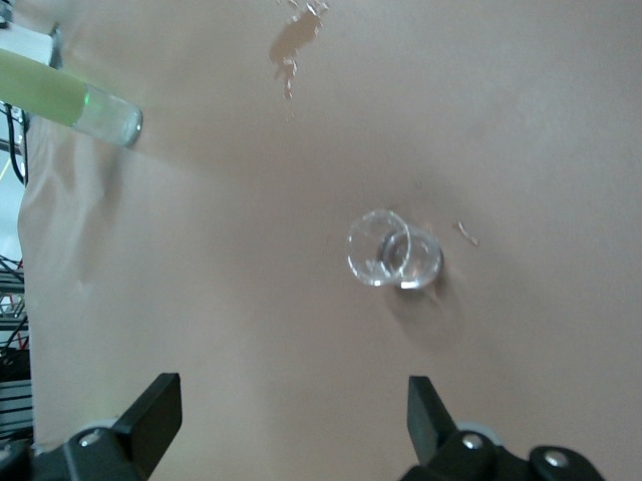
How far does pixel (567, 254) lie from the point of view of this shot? Roughly 0.239 m from the viewpoint.
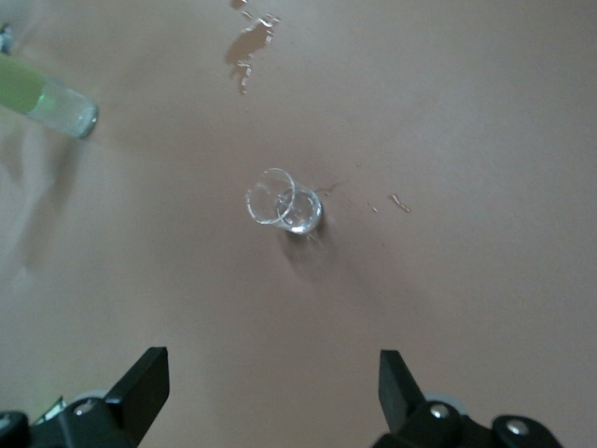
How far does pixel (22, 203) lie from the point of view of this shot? Roughly 0.668 m from the viewpoint.
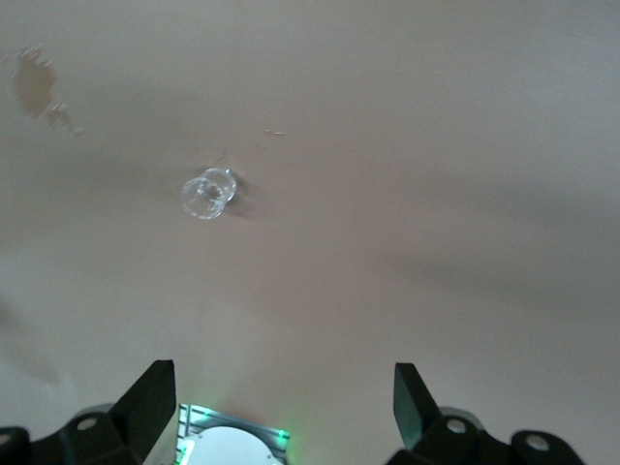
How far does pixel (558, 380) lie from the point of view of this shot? Roughly 0.520 m from the viewpoint.
